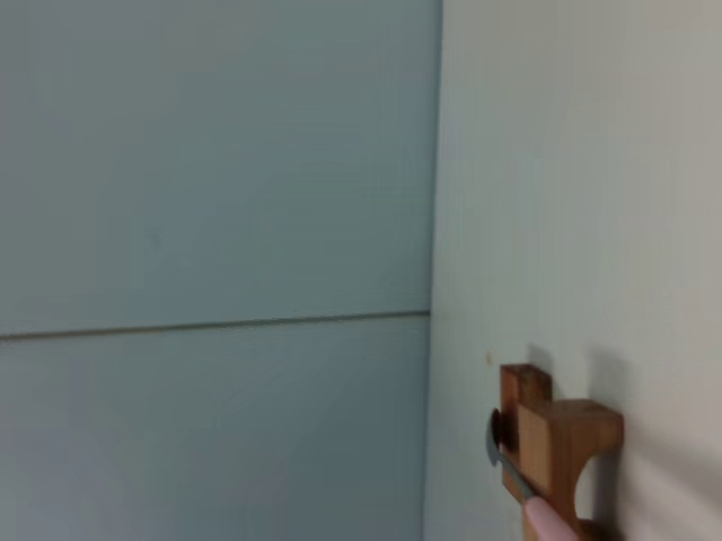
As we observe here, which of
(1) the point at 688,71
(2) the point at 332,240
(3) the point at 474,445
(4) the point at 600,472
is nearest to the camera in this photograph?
(1) the point at 688,71

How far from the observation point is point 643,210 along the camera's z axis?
0.24m

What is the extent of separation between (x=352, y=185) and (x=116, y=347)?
8.74 inches

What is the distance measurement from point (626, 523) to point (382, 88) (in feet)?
1.20

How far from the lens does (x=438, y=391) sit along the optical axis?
558 millimetres

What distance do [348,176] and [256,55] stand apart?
0.11 meters

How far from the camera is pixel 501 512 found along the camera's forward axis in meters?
0.41

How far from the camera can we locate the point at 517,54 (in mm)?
357

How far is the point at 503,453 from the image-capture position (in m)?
0.33

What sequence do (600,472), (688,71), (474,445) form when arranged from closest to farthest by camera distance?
(688,71), (600,472), (474,445)

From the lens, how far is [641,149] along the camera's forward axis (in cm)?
23.9

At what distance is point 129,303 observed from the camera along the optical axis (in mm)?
525

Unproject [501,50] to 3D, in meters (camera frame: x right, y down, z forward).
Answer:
(0.074, -0.123, 0.381)

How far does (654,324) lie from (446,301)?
0.957 ft

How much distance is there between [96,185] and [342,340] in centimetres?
22.3

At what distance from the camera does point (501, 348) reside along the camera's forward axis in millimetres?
396

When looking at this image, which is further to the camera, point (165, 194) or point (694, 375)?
point (165, 194)

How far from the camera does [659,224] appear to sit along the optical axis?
0.751ft

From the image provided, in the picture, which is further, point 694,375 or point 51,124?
point 51,124

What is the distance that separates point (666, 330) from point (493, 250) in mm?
182

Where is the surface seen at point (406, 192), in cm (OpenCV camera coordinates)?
(3.0, -6.4, 54.6)

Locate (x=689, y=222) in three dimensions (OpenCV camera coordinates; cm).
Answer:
(9.9, -1.5, 21.2)
